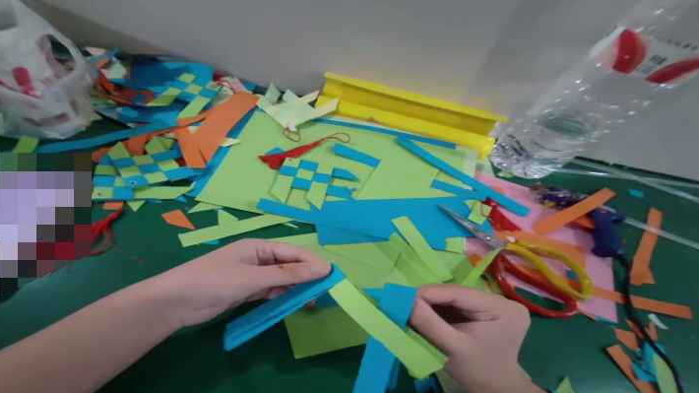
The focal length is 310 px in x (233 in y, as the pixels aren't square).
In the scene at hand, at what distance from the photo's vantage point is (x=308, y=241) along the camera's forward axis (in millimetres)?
309

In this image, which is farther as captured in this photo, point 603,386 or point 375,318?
point 603,386

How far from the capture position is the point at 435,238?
1.133 ft

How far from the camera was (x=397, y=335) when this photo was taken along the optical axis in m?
0.17

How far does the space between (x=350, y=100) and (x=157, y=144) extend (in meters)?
0.27

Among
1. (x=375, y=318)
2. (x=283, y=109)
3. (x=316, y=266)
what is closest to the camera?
(x=375, y=318)

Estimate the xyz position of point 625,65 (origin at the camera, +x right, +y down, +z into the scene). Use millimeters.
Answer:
(255, -154, 359)

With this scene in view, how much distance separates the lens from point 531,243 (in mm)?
371

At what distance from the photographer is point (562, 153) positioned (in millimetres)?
456

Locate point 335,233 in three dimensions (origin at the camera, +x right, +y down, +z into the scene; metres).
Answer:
(-0.015, 0.052, 0.321)

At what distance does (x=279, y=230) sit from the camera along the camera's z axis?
31.5cm

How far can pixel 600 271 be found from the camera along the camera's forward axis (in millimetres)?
375

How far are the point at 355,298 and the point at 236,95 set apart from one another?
42.4 cm

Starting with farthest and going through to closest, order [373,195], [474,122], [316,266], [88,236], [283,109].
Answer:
[474,122], [283,109], [373,195], [88,236], [316,266]

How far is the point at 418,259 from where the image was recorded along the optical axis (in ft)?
1.05

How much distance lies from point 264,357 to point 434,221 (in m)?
0.26

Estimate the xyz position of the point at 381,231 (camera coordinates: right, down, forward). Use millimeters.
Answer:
(34, 51, 334)

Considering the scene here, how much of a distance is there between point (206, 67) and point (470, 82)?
36.6 cm

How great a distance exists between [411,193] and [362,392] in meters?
0.29

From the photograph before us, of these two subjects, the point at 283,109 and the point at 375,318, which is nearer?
the point at 375,318

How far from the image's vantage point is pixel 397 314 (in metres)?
0.17

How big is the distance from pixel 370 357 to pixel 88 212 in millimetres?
306
